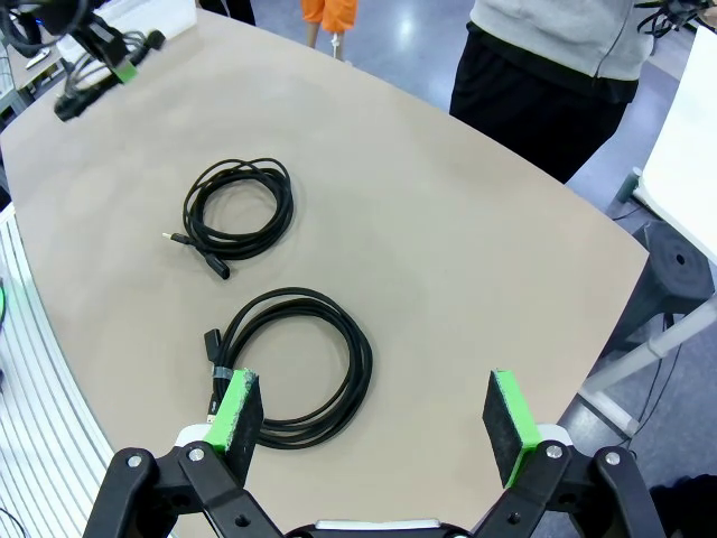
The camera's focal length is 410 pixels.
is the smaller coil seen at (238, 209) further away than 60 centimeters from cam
nope
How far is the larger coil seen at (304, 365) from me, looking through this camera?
38.8 centimeters
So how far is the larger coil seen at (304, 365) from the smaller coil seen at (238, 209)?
21.8 centimeters
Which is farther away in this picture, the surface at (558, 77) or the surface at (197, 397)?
the surface at (558, 77)
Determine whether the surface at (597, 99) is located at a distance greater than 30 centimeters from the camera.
yep
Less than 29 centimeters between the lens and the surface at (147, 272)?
nope
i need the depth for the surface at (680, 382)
110.1 centimeters
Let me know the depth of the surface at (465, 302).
41.0 centimeters
